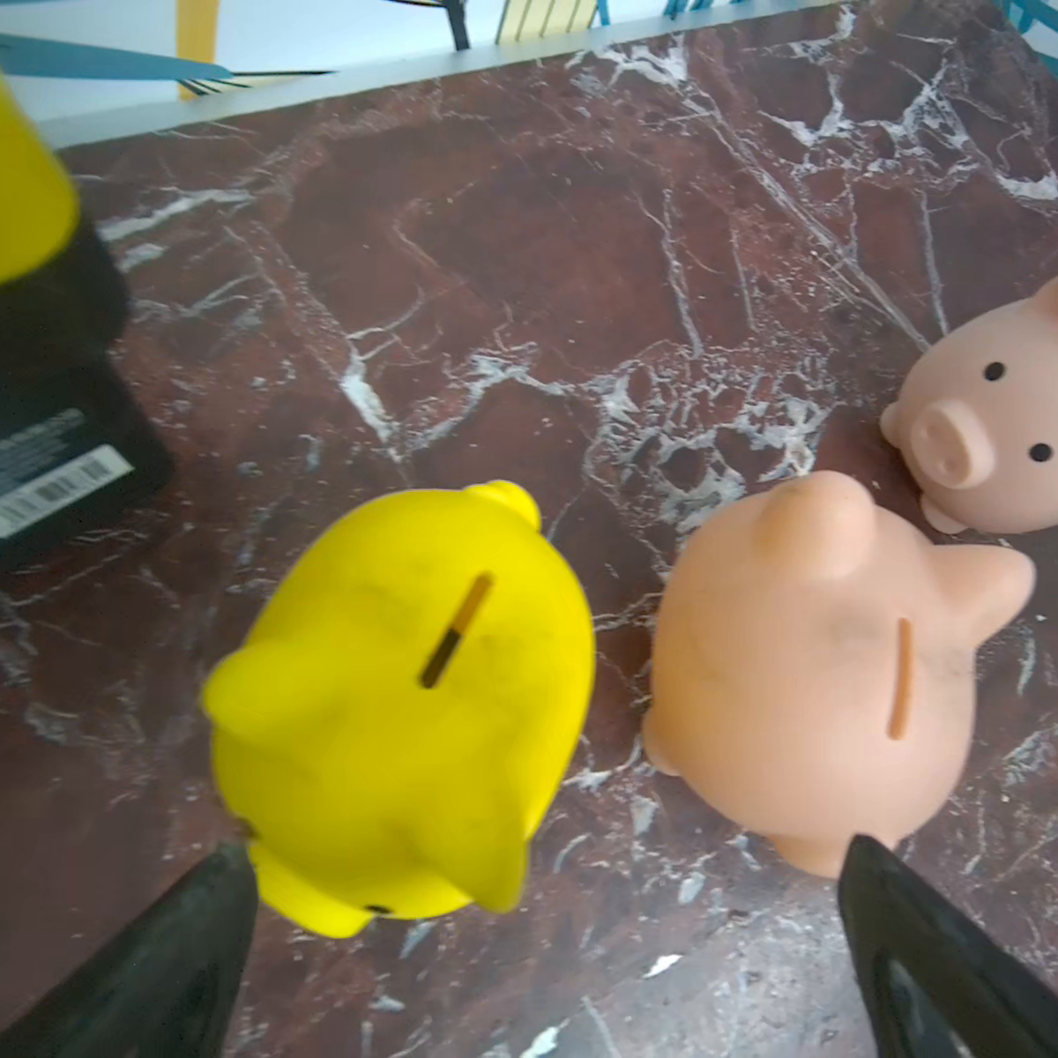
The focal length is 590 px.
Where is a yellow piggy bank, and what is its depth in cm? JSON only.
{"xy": [397, 707], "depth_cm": 13.6}
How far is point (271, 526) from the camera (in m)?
0.240
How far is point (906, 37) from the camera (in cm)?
46.6
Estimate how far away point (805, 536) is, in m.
0.178
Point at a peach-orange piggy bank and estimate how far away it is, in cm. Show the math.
Location: (825, 622)
Edges: (747, 827), (887, 511)
Size in pixels = √((887 - 747)² + (827 - 511)²) = 346 px
Actual size ≈ 10.4 cm
Distance from the camera = focal length × actual size / size in pixels = 590 × 10.4 / 346 = 17.7 cm
